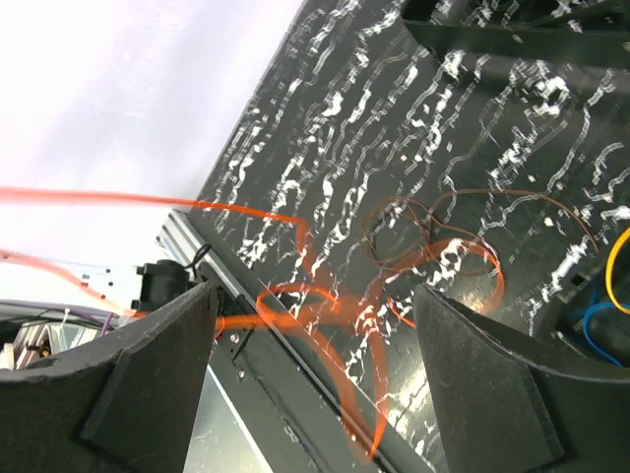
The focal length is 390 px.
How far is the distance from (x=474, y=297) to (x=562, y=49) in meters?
0.245

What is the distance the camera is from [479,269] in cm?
38.9

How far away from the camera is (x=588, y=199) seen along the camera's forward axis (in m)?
0.344

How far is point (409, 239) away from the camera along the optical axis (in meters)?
0.450

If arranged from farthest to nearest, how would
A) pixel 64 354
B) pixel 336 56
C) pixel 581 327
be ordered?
1. pixel 336 56
2. pixel 581 327
3. pixel 64 354

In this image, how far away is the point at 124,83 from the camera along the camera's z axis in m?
0.683

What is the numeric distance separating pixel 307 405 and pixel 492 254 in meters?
0.282

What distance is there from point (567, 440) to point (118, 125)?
0.808 metres

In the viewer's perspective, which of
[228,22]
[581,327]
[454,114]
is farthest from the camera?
[228,22]

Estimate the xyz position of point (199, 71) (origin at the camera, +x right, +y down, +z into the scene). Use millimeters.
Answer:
(-233, -330, 748)

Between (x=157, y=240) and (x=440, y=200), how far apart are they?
0.651m

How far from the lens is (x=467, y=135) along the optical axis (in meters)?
0.439

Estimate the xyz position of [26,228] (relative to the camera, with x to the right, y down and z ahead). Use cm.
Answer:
(-53.9, -2.3, 70.2)

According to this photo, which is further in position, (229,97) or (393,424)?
(229,97)

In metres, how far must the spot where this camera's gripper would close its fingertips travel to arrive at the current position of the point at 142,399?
0.076

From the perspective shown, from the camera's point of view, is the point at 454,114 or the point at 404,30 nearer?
the point at 454,114

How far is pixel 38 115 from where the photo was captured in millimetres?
635

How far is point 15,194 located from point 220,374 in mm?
482

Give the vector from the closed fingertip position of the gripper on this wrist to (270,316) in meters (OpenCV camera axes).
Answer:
(-0.070, 0.092, 0.419)

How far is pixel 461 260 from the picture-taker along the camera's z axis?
0.404 metres

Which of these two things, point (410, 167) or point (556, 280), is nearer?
point (556, 280)

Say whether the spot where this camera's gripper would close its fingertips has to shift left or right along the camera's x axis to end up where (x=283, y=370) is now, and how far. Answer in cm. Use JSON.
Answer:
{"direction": "left", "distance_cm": 4.5}

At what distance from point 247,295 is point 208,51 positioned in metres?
0.480

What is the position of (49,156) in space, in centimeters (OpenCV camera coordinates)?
(-47.3, -14.9, 67.0)

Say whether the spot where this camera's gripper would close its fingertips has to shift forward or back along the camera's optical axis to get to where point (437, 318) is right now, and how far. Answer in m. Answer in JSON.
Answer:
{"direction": "back", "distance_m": 0.030}

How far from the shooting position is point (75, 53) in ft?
2.045

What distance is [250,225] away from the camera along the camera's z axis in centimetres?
65.5
